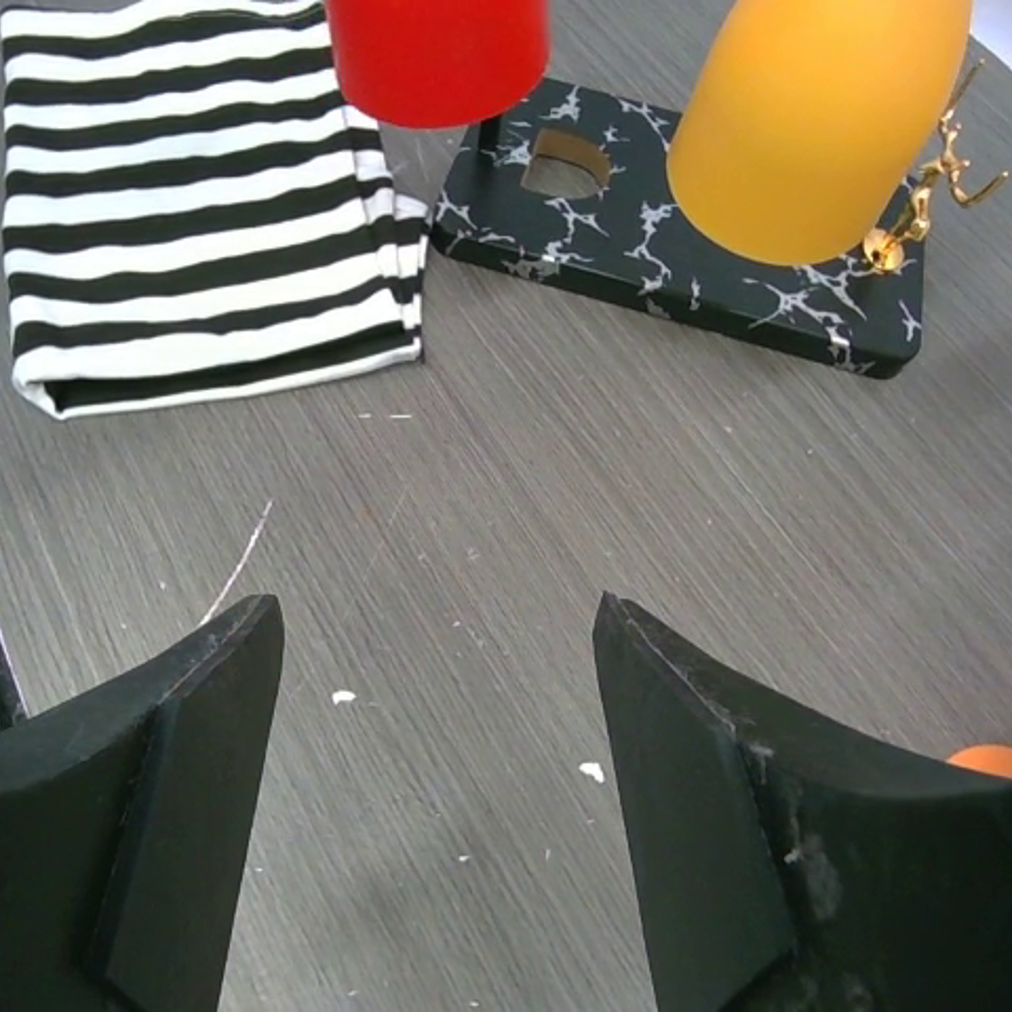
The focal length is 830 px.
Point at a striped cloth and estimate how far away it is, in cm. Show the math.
Location: (213, 241)
Endpoints: (5, 215), (393, 190)
Apparent size = √((393 - 5)² + (215 - 190)²) = 389 px
Actual size ≈ 20.0 cm
Distance = focal length · actual size / apparent size = 830 · 20.0 / 389 = 42.7 cm
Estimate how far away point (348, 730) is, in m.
0.336
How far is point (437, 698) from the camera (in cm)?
34.4
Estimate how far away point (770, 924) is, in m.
0.071
